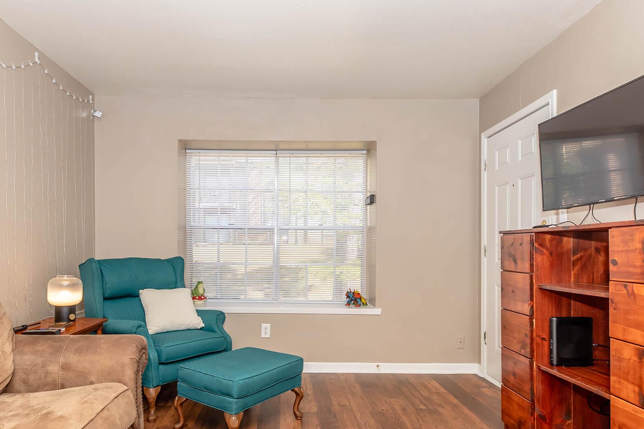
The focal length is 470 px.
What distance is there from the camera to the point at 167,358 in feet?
9.42

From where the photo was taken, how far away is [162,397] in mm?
3302

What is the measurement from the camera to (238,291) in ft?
14.4

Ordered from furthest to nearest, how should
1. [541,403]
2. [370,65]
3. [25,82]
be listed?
[370,65], [25,82], [541,403]

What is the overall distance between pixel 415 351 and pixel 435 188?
4.79ft

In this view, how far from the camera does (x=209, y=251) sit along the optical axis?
4.38m

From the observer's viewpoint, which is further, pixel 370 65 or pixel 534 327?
pixel 370 65

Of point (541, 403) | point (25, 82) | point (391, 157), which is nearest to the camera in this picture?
point (541, 403)

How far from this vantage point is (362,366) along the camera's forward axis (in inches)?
162

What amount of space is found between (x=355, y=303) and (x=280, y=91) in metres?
1.97

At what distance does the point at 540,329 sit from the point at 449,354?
1.86 m

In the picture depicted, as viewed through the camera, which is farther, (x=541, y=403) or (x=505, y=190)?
(x=505, y=190)

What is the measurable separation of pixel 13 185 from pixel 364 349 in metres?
2.98

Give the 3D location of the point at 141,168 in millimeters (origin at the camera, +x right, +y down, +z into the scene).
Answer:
(-1596, -401, 4088)

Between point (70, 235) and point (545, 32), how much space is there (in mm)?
3541

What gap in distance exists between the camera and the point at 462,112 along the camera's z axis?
14.4ft

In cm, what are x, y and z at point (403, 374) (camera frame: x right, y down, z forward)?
(70, 140, 408)

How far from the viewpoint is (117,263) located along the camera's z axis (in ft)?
11.1

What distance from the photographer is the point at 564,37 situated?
10.1 ft

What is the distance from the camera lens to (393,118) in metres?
4.33

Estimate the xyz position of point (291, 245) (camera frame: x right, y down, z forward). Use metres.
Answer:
(-0.30, 0.31, 4.46)

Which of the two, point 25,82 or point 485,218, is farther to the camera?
point 485,218

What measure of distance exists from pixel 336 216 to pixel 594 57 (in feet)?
7.79
